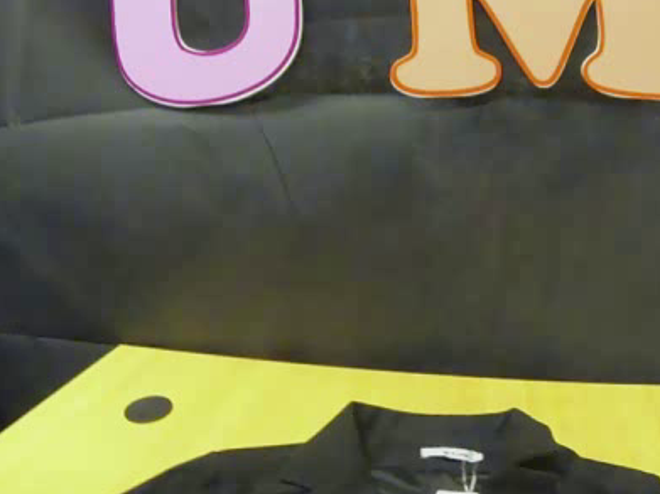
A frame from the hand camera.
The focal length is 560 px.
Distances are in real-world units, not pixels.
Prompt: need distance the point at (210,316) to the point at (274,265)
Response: 12 centimeters.

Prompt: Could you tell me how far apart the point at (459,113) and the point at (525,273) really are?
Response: 22 centimeters.

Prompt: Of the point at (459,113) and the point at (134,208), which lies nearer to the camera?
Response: The point at (459,113).

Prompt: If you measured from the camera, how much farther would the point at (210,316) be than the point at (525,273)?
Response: 10 centimeters.

